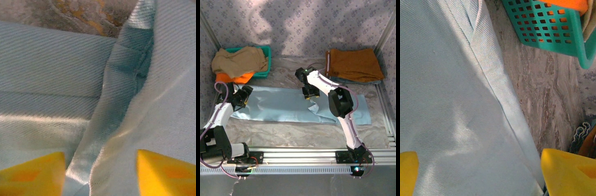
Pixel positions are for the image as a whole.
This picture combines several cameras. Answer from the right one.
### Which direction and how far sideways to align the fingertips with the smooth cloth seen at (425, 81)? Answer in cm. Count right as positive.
-4.7

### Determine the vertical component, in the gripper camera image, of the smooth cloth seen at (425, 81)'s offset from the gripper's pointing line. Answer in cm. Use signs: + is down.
-2.4

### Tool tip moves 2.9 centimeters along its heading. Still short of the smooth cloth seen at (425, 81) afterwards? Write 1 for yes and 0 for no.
1

